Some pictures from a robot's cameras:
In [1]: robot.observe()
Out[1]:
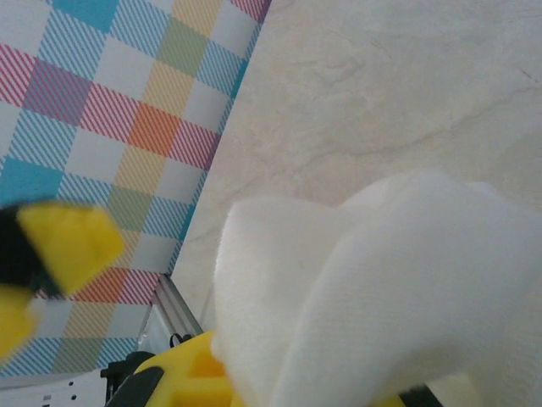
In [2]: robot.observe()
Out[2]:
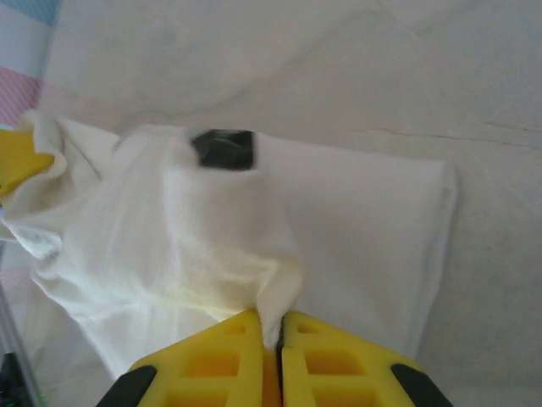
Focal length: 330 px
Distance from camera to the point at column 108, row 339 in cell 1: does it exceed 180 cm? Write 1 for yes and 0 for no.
0
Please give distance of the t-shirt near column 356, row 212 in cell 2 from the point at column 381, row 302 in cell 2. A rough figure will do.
Roughly 4 cm.
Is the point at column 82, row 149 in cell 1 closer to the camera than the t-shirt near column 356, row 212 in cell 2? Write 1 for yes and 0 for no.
0
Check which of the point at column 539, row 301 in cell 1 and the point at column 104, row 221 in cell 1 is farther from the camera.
The point at column 539, row 301 in cell 1.
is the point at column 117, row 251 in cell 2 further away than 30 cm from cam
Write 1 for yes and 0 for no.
0
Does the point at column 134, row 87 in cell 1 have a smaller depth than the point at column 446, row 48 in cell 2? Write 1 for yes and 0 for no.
0
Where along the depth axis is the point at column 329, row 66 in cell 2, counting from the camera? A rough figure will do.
Roughly 17 cm.
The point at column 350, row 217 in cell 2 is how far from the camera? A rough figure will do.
Roughly 15 cm.
